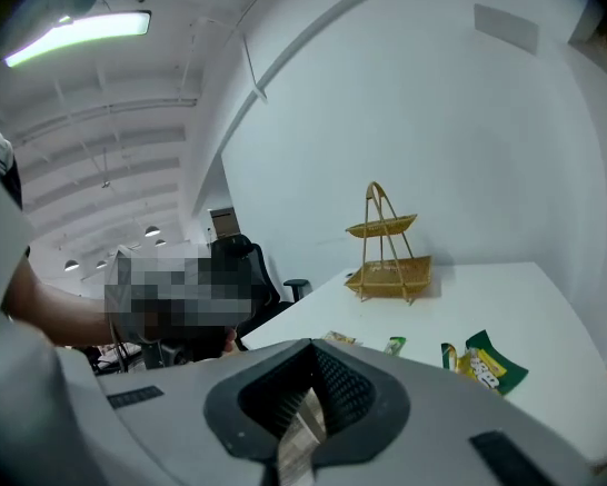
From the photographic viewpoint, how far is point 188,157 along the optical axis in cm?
286.6

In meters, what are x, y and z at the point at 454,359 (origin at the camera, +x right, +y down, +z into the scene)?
(0.201, 0.154, 0.145)

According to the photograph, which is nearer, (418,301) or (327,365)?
(327,365)

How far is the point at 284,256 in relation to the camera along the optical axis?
4.497ft

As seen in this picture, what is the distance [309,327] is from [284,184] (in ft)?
3.184

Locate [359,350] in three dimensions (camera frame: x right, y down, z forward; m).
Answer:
(0.031, 0.061, 0.081)

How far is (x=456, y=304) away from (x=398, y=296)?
163 mm

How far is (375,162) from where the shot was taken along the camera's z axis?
669 mm

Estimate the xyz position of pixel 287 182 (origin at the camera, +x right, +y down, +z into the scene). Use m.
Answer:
(-0.111, -0.407, 1.115)

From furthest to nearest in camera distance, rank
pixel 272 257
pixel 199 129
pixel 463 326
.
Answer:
1. pixel 199 129
2. pixel 272 257
3. pixel 463 326

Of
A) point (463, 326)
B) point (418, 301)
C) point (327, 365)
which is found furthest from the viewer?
point (418, 301)

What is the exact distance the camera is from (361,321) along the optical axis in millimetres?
384

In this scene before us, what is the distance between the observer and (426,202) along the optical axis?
0.557 metres

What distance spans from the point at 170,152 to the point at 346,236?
4357 millimetres

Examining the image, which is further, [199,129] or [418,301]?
[199,129]

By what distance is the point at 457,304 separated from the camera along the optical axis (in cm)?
30.2

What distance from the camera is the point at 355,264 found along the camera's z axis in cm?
88.3

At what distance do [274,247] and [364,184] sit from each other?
951 mm

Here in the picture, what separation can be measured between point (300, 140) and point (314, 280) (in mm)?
920

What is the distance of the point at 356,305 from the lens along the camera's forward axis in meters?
0.474

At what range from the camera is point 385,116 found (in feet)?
1.881

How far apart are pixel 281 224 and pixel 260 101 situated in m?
0.983

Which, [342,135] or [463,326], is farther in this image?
[342,135]
